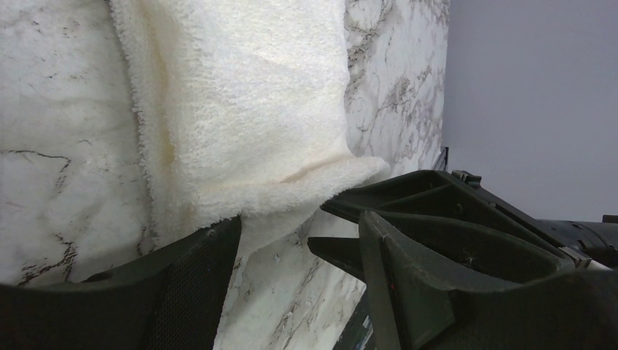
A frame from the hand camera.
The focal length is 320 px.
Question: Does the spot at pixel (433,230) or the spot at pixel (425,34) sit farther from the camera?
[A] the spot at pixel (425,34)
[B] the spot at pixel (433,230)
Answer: [A]

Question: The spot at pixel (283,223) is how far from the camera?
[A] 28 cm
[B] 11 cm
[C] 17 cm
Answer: [C]

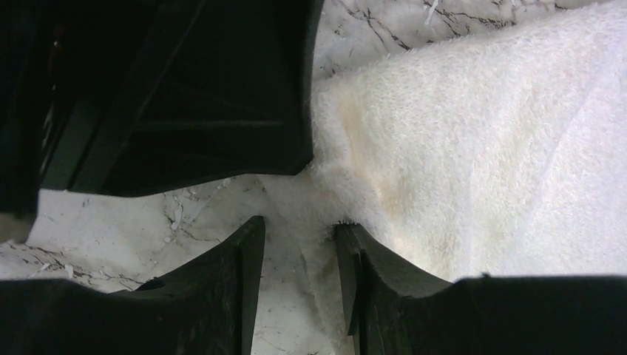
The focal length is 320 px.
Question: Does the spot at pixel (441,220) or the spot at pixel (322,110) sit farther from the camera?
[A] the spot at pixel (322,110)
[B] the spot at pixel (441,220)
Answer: [B]

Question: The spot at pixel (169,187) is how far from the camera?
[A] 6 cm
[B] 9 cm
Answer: [B]

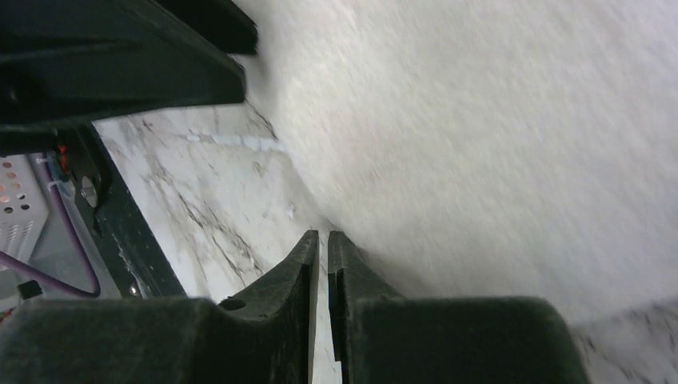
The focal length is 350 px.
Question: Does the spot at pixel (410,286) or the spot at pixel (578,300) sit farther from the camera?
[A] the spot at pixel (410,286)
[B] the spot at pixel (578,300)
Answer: [A]

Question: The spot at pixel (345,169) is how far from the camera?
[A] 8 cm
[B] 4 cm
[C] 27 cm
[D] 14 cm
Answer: [D]

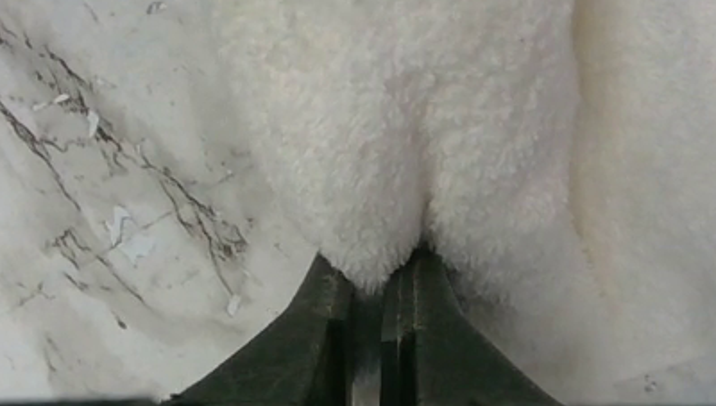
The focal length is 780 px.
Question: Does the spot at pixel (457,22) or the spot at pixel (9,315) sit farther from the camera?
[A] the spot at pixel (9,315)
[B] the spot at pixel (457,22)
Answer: [A]

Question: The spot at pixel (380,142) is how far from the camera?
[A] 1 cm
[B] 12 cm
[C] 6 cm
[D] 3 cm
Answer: [B]

